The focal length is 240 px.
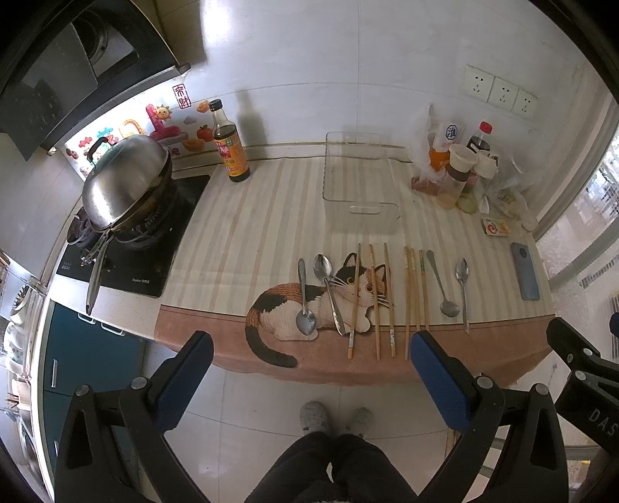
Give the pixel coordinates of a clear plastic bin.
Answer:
(359, 182)

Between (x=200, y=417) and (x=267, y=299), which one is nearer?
(x=267, y=299)

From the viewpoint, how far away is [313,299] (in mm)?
439

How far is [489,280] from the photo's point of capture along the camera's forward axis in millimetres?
427

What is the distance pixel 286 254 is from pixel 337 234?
0.117 meters

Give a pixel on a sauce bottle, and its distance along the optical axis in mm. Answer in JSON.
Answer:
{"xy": [230, 142], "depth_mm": 498}

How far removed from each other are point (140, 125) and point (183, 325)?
0.633 m

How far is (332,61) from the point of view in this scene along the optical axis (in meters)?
0.390

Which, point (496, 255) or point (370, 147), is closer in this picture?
point (496, 255)

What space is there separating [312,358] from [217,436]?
1007mm

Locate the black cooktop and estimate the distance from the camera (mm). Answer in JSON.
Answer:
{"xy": [132, 255], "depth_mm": 514}

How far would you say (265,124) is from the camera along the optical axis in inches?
22.04

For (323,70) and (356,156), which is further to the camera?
(356,156)

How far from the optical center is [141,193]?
16.23 inches

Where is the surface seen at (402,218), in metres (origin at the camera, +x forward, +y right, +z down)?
(0.518, 0.204, -0.102)

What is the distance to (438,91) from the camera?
16.10 inches

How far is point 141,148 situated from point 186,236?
10.27 inches

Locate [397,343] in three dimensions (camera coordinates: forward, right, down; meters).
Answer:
(0.388, 0.147, 0.143)

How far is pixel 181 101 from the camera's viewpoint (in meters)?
0.465

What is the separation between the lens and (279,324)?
0.420 metres
